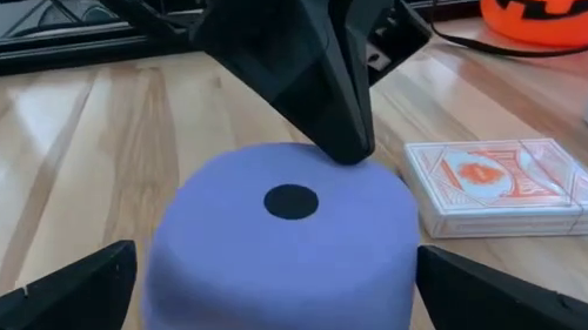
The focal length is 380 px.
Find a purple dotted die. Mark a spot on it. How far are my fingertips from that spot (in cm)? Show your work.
Where the fingertips would meet: pixel (278, 258), depth ≈ 10.9 cm
Purple dotted die: pixel (279, 295), depth ≈ 9.3 cm
Ahead = object depth − fingertip depth = 9.3 − 10.9 = -1.6 cm
Right of the fingertips ≈ -0.1 cm
Down from the fingertips ≈ 0.6 cm
Straight-line distance = √(ahead² + right² + down²) = √((-1.6)² + (-0.1)² + 0.6²) = 1.7 cm
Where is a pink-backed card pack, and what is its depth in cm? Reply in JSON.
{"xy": [498, 189], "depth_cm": 20.7}
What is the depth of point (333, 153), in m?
0.13
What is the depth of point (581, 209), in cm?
19.2
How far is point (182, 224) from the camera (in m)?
0.11
